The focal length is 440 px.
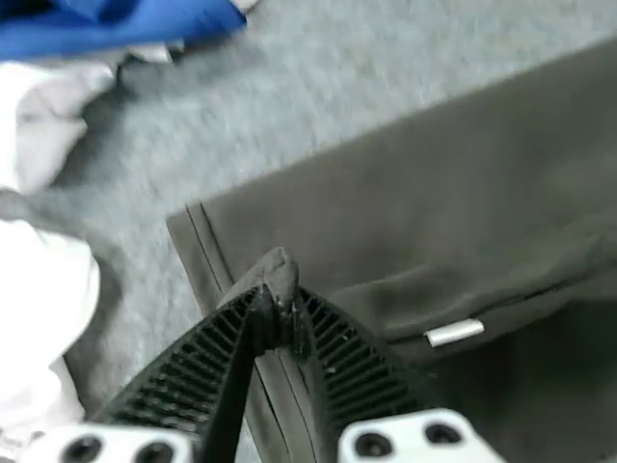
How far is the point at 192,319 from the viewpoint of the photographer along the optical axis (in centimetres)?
20.5

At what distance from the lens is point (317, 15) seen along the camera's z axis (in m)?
0.248

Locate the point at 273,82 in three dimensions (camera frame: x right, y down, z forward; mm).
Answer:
(-13, -78, 238)

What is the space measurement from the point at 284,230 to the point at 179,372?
125mm

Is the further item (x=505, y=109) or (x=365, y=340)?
(x=505, y=109)

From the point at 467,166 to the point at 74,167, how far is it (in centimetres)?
20.4

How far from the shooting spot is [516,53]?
22.2cm

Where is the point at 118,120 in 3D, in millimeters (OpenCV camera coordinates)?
(-100, -59, 245)

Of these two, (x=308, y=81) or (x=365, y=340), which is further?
(x=308, y=81)

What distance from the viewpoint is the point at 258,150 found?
0.744ft

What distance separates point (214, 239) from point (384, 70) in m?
0.124

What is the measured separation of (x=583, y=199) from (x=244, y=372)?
0.179 metres

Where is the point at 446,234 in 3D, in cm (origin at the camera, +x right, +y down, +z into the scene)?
(6.8, 0.4, 19.9)

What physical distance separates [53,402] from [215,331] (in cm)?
13.0

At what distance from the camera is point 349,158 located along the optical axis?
0.719 ft

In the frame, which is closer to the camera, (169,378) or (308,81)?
(169,378)

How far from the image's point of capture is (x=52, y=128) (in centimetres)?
23.2

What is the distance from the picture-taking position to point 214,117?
237 millimetres

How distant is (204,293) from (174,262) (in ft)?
0.075

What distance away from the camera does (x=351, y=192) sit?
212 mm

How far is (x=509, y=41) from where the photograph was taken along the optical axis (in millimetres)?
223
